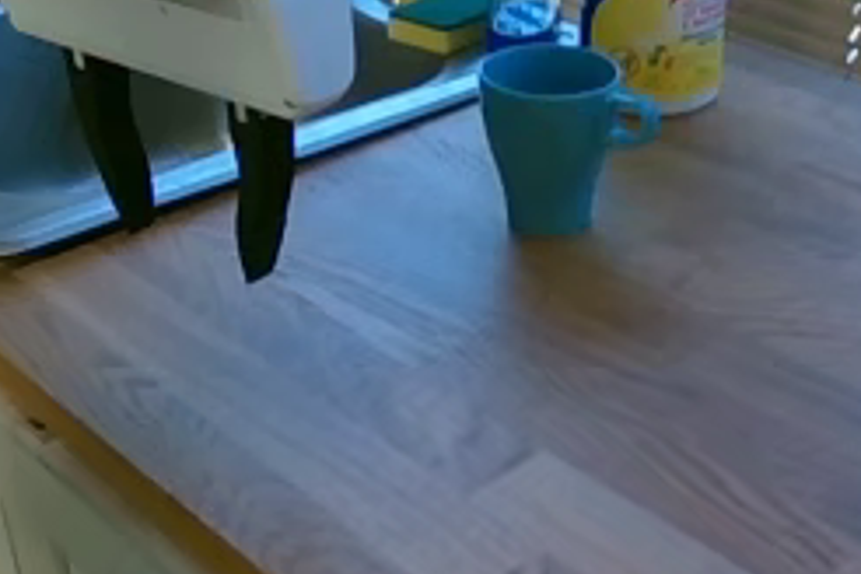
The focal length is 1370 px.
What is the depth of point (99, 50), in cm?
63.0
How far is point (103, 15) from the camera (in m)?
0.614
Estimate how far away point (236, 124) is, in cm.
60.4
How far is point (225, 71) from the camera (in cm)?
58.1
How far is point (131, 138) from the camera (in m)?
0.672
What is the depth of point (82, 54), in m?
0.647
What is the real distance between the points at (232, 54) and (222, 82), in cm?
1.7
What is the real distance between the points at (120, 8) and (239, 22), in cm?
7.6
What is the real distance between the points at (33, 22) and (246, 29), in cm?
14.8
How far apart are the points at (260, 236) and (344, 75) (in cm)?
10.0
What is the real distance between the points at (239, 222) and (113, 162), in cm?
8.6
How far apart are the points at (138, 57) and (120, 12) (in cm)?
2.1
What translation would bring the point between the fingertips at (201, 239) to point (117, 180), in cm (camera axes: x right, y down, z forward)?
-4.1, -2.9, 0.0
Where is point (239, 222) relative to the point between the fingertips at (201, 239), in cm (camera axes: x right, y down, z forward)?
2.9, -0.6, -4.3
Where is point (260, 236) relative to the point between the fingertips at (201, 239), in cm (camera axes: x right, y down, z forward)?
3.8, 0.0, -3.9
